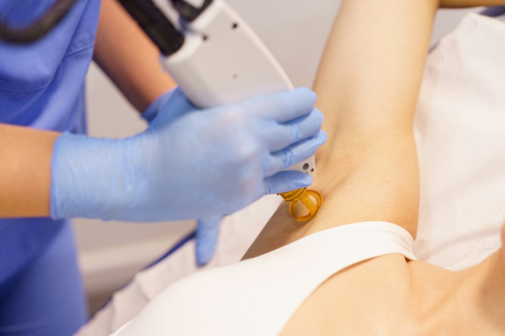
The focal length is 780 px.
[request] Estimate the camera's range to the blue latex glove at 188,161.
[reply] 52.1 cm
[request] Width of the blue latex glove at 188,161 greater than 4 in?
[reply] no
